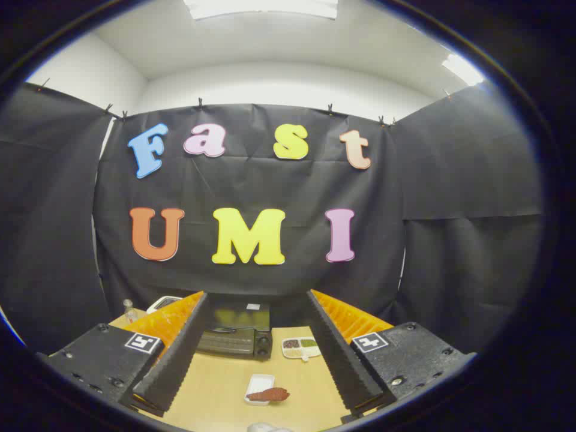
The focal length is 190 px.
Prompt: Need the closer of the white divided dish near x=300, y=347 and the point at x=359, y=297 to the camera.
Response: I'd say the white divided dish near x=300, y=347.

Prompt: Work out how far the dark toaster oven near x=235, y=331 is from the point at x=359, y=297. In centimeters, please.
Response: It comes to 75.0 centimeters.

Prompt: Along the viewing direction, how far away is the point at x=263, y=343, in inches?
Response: 19.5 inches from the camera.

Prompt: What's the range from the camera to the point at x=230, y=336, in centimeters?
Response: I'd estimate 49.3 centimeters.

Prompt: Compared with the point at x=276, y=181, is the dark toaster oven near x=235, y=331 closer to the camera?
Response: yes

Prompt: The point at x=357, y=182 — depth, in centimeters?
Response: The point at x=357, y=182 sits about 101.4 centimeters away.

